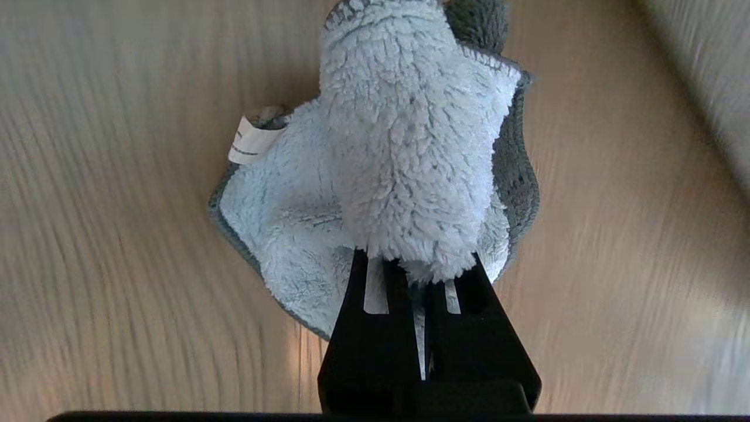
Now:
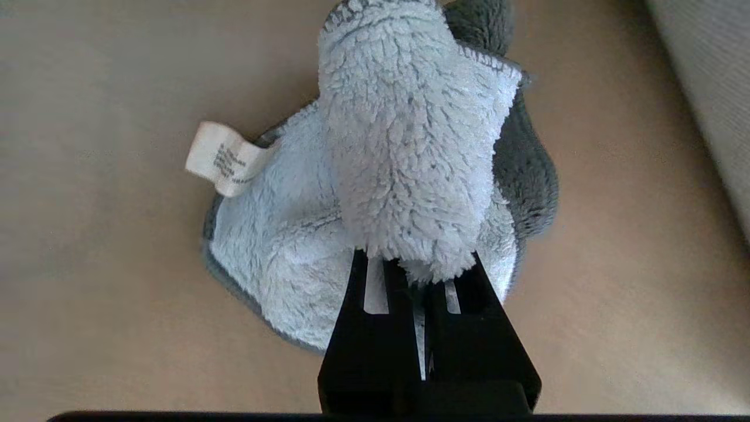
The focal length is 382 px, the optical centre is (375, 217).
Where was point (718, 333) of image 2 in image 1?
[688, 219]
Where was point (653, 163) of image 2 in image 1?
[607, 40]
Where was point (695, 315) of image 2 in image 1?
[663, 202]
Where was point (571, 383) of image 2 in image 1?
[536, 278]
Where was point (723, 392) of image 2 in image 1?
[696, 278]
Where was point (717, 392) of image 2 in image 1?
[690, 279]
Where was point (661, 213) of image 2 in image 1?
[620, 95]
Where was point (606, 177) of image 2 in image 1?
[555, 58]
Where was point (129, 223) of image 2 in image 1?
[41, 143]
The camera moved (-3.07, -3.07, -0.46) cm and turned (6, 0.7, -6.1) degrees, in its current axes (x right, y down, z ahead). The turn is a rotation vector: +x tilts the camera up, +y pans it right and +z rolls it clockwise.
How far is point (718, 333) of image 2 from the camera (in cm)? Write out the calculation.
Match in image 1: (688, 219)
Lens distortion: small
Corrected for the turn = (688, 219) rotated by (-6, -0.7, 6.1) degrees = (679, 292)
Shift in y = 292 − 333 = -41 px
Pixels from centre = 292 − 217 = 75 px
Depth = (focal length × move down − pixels from centre × move ahead) ÷ shift = (382 × (-3.07) − 75 × (-0.46)) ÷ (-41) = (-1172.74 − (-34.5)) ÷ (-41) = -1138.24 ÷ (-41) = 27.8 cm
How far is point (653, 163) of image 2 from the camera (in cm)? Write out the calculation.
Match in image 1: (607, 40)
Lens distortion: small
Corrected for the turn = (607, 40) rotated by (-6, -0.7, 6.1) degrees = (607, 111)
Shift in y = 111 − 163 = -52 px
Pixels from centre = 111 − 217 = -106 px
Depth = (focal length × move down − pixels from centre × move ahead) ÷ shift = (382 × (-3.07) − (-106) × (-0.46)) ÷ (-52) = (-1172.74 − 48.76) ÷ (-52) = -1221.5 ÷ (-52) = 23.5 cm
